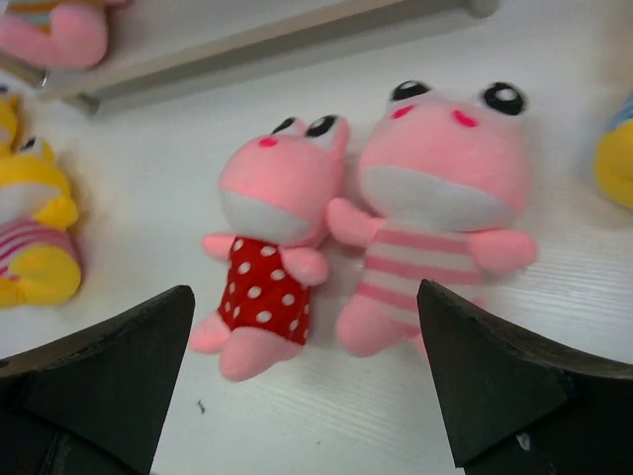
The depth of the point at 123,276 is 0.42 meters.
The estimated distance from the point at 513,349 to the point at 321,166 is 0.21 meters.
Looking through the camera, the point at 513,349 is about 0.08 meters away.
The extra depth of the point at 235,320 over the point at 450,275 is 0.04 meters.
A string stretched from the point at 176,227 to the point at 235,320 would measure 0.17 meters.
